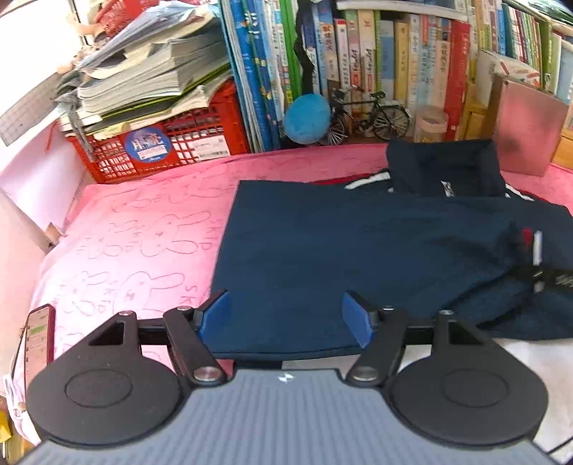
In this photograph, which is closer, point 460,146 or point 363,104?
point 460,146

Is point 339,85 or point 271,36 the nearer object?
point 271,36

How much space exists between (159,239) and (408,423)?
1.183 feet

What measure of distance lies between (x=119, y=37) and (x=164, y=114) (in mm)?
155

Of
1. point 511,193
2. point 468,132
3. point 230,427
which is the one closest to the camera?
point 230,427

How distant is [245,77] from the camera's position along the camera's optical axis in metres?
0.33

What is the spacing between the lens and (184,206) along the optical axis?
0.38 meters

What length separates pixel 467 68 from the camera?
275mm

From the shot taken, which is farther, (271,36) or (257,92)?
(257,92)

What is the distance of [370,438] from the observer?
0.129 ft

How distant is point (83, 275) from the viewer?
0.32 m

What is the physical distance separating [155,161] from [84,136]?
159mm

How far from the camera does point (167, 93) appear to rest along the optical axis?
10.90 inches

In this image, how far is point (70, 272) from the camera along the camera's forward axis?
323 mm

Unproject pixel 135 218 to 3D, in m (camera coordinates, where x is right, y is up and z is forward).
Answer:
(-0.243, 0.024, 0.375)

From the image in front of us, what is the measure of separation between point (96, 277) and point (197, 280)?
176 millimetres

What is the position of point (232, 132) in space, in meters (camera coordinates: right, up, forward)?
(-0.088, 0.158, 0.390)

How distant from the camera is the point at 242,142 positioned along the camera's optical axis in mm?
405

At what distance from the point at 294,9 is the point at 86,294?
0.49 metres

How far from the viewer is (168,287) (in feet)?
0.95

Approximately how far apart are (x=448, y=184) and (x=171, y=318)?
36.2 cm

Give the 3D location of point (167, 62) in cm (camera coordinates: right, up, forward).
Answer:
(-14.4, 20.3, 24.6)

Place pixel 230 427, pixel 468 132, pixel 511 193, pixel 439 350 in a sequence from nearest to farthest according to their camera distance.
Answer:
pixel 230 427
pixel 439 350
pixel 511 193
pixel 468 132
